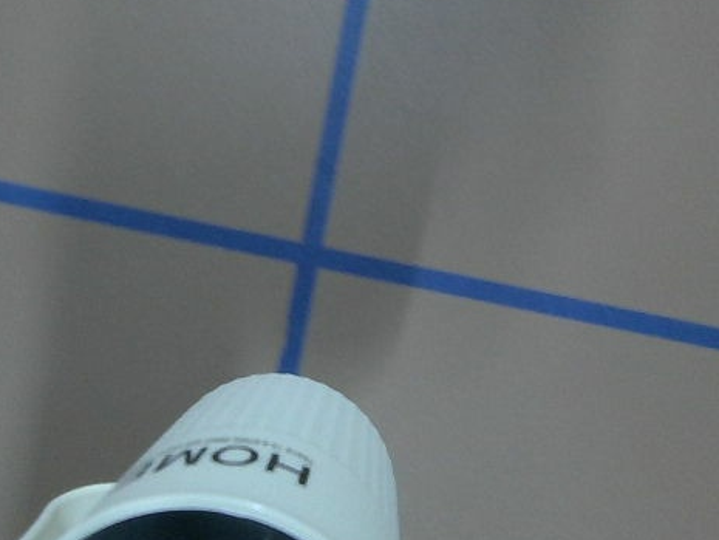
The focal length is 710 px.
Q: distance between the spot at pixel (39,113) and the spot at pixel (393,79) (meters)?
about 0.165m

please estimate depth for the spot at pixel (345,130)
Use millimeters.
about 331mm

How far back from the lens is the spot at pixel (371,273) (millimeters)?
about 333mm

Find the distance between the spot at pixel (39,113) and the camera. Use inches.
about 12.9in

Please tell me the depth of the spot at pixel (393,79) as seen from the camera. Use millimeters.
about 330mm

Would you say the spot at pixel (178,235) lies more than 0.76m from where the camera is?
no

